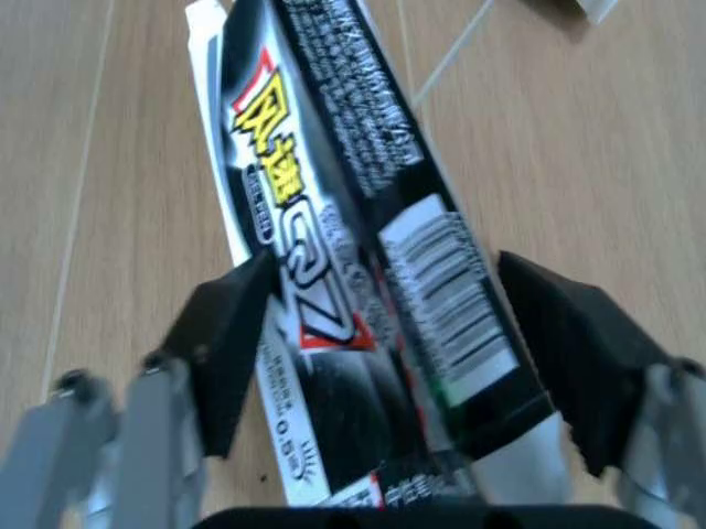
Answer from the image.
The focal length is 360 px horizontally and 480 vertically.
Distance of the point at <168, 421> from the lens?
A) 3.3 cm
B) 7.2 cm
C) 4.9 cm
B

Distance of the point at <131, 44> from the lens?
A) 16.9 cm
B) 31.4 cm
A

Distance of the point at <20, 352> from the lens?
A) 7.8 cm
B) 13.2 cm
B

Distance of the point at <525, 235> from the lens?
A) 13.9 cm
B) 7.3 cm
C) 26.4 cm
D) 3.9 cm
A

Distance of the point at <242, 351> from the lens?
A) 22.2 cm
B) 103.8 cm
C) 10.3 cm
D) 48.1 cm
C

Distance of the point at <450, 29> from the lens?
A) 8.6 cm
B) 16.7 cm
B

